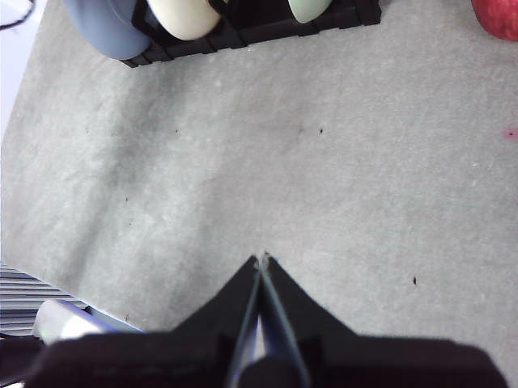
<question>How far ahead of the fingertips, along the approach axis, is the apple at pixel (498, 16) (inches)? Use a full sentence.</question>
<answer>Looking down the gripper's axis, the fingertips are behind the apple at pixel (498, 16) by 7.3 inches.</answer>
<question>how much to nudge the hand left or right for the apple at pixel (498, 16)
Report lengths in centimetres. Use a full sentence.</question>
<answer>The lateral move that lines the hand up with the apple at pixel (498, 16) is 16.6 centimetres to the right.</answer>
